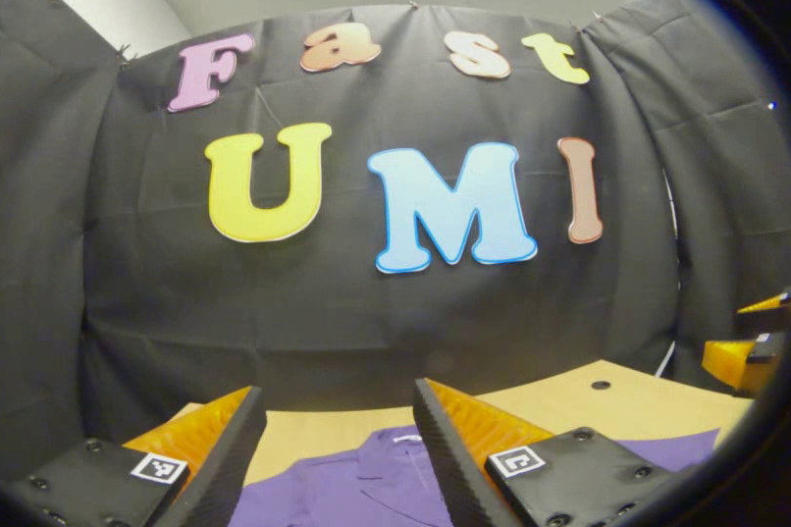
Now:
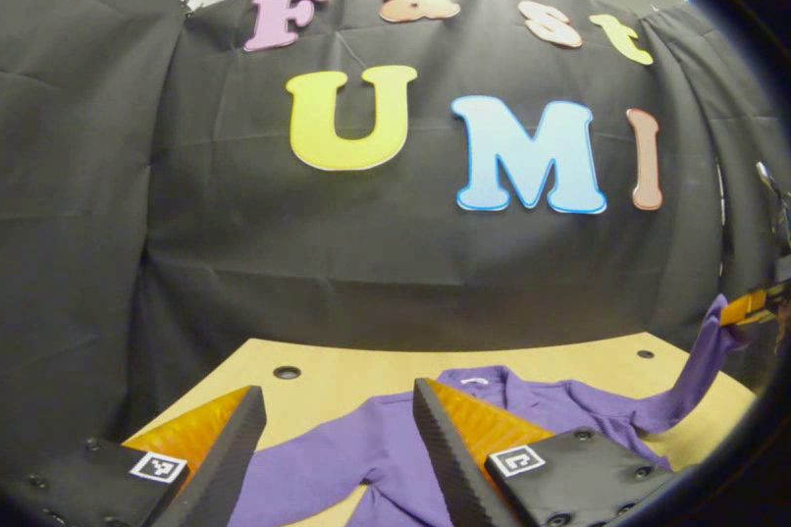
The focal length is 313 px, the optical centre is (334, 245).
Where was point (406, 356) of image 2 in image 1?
[340, 416]
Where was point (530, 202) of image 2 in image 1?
[453, 258]
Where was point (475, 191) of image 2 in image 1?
[394, 253]
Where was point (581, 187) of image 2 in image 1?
[508, 235]
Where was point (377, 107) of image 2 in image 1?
[291, 171]
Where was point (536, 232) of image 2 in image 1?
[462, 286]
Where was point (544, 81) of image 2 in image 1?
[466, 123]
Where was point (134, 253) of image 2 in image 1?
[75, 321]
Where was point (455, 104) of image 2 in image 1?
[372, 161]
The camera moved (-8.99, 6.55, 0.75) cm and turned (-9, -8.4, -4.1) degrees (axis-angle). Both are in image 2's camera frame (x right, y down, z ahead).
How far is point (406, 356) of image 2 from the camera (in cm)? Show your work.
Match in image 1: (340, 416)
Lens distortion: too large to triangulate
Depth by eye ≈ 69.0 cm
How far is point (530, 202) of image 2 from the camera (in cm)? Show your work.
Match in image 1: (453, 258)
Lens distortion: too large to triangulate
Depth by eye ≈ 64.4 cm
